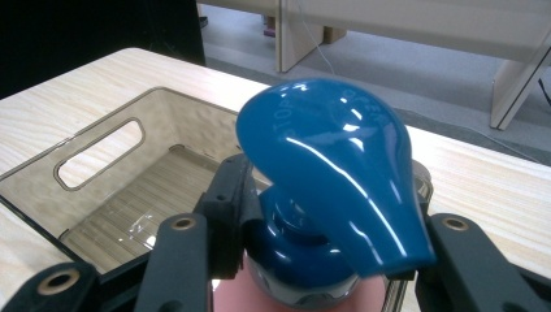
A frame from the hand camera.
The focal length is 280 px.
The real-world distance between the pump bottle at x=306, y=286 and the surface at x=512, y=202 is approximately 289 mm.
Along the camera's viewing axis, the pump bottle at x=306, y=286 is 76 mm out.
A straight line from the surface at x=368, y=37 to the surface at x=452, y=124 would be 1097 mm long.
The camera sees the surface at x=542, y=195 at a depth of 271 mm.
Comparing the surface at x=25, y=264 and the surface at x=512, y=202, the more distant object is the surface at x=512, y=202.
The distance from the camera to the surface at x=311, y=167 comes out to 64 mm.
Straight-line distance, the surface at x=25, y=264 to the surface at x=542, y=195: 467 mm.
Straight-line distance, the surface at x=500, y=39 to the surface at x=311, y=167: 1559 mm.
